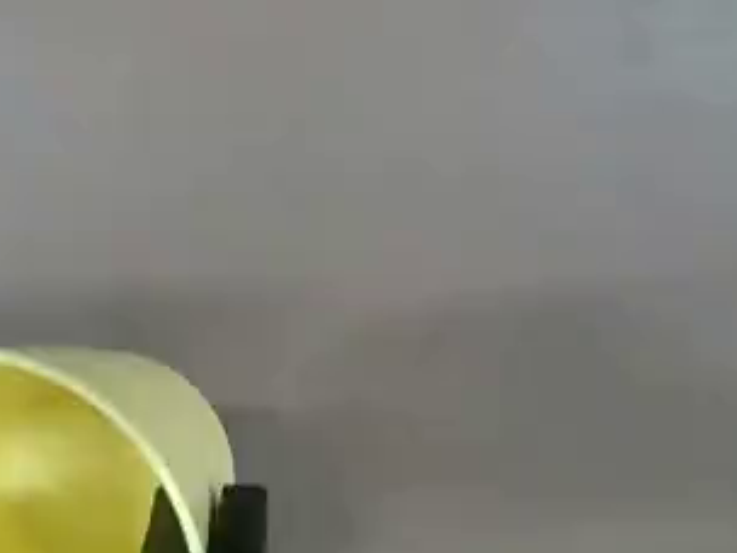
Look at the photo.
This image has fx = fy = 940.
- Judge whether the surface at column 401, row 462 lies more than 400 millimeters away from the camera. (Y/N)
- N
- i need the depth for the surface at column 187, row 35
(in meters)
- Approximately 0.314 meters.
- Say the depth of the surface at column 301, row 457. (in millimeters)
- Looks like 330 millimeters.
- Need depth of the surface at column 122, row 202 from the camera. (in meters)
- The camera is 0.321 meters from the surface at column 122, row 202.
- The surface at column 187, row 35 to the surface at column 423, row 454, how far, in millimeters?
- I'd say 165 millimeters.
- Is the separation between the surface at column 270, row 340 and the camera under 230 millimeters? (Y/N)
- N
